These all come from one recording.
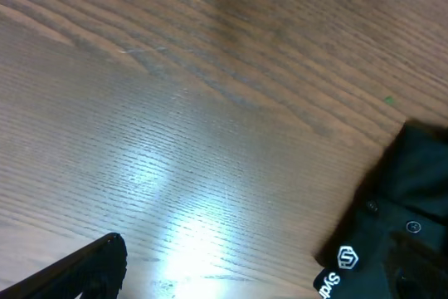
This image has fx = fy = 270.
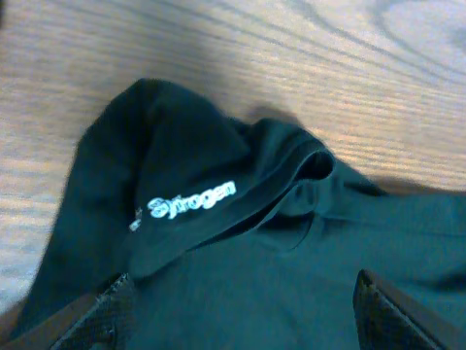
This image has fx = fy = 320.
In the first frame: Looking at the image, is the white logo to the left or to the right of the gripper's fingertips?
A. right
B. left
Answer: A
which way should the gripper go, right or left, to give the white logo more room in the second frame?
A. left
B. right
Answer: B
